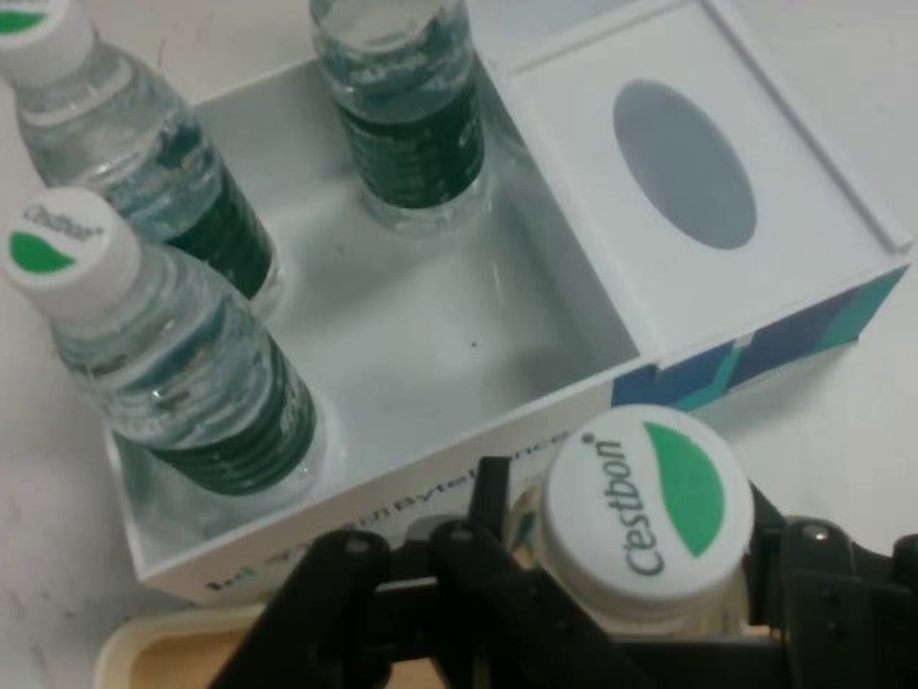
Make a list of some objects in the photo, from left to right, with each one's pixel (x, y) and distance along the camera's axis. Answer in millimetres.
beige tray: [184, 650]; 354 mm
white storage box: [667, 223]; 335 mm

